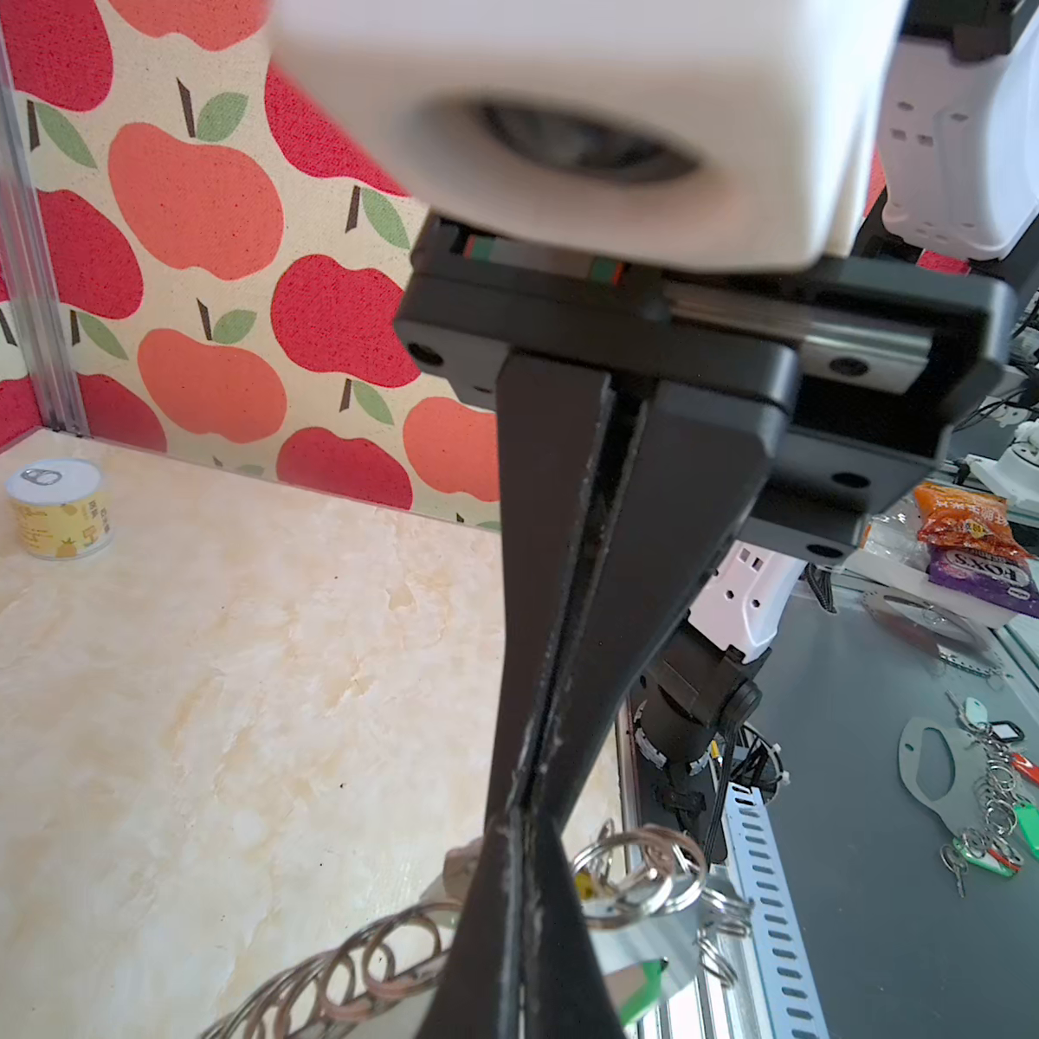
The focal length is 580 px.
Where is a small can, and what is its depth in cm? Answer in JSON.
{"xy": [59, 509], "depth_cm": 53.5}
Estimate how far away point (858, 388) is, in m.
0.10
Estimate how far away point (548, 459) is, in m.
0.10
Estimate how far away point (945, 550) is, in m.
0.80
